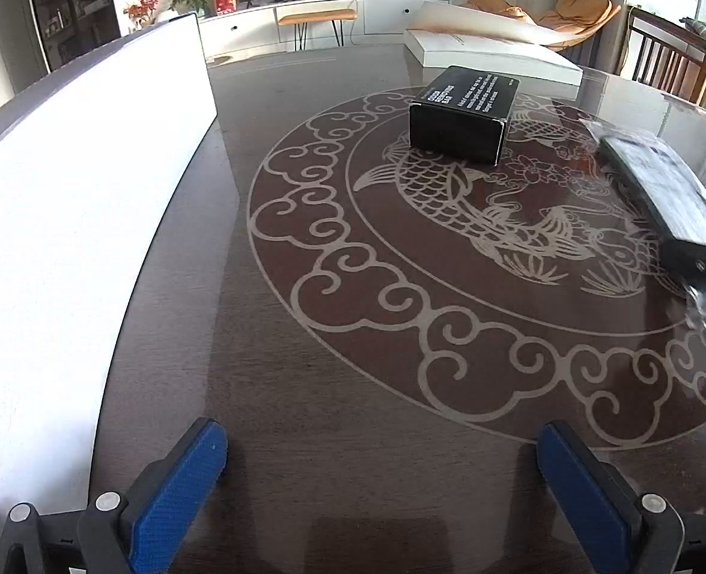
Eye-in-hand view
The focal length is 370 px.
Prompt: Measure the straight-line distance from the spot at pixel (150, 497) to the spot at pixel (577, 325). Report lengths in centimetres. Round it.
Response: Best guess: 16 centimetres.

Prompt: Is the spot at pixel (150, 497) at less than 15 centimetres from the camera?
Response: Yes.

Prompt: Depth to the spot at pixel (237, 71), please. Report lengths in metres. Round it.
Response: 0.40 metres.

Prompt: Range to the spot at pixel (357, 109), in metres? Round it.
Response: The spot at pixel (357, 109) sits about 0.27 metres away.

